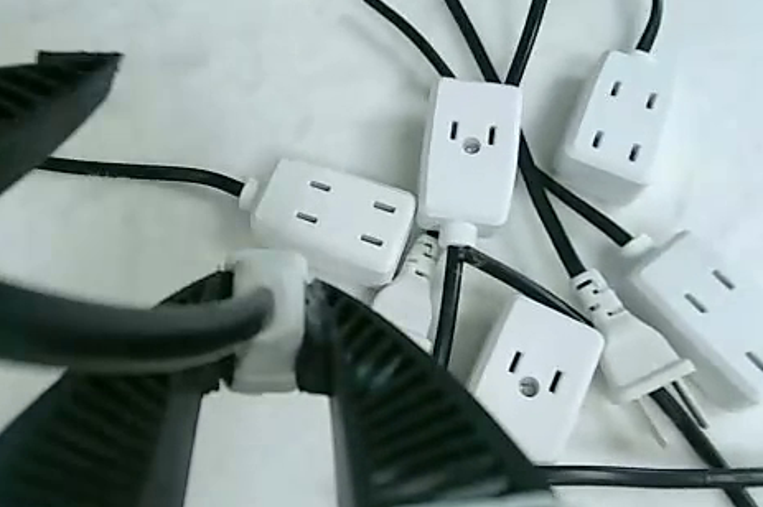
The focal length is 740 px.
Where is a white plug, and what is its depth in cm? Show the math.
Location: (615, 129)
Opposite edges: (592, 194), (648, 55)
Size in the image = √((648 - 592)² + (194 - 55)²) = 150 px
True size ≈ 5.3 cm
Depth = focal length · true size / size in the image = 740 · 5.3 / 150 = 26.1 cm
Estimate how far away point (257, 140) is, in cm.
27.3
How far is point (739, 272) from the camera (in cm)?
22.2
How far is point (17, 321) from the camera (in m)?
0.066
